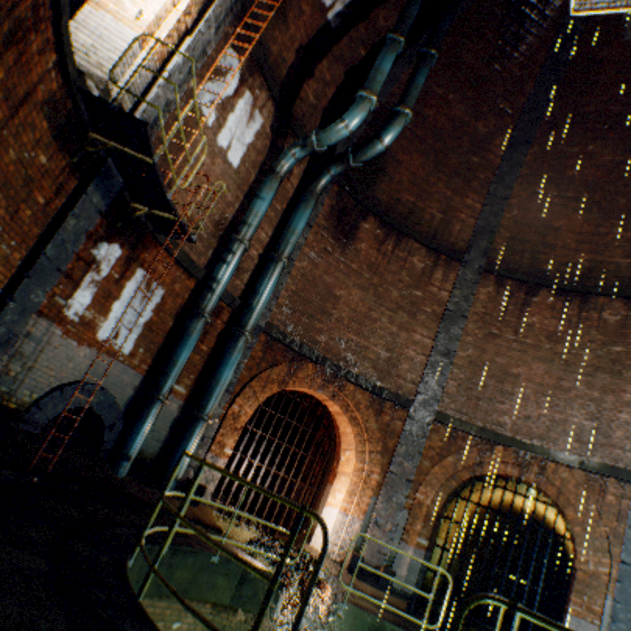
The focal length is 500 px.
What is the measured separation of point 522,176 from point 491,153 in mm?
1240

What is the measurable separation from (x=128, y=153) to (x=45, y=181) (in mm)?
1209

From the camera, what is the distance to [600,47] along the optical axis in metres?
14.7

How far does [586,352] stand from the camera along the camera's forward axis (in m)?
13.7

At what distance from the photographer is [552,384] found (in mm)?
13725

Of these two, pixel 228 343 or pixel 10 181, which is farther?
pixel 228 343

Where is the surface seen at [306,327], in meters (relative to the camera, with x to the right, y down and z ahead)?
(-0.27, 0.34, 13.66)

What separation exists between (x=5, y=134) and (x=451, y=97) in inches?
537

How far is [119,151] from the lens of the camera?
7.60 meters

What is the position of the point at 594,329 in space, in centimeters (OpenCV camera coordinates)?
(770, 38, 1397)

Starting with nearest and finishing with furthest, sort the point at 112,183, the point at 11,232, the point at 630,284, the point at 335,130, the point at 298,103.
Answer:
the point at 11,232 < the point at 112,183 < the point at 335,130 < the point at 298,103 < the point at 630,284

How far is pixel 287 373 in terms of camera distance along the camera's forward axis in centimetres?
1309

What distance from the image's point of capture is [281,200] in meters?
13.2

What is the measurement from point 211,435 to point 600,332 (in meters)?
10.8

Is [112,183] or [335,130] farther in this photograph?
[335,130]

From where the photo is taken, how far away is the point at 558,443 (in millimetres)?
12943

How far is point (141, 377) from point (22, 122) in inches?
232

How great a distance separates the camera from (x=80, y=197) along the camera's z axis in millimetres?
7597

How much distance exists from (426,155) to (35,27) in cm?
1287

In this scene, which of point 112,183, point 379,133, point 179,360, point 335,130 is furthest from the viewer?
point 379,133

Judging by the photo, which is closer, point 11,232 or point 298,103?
point 11,232

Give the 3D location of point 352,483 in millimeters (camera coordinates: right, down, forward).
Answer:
(979, 4453, 13272)

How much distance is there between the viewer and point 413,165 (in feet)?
52.1
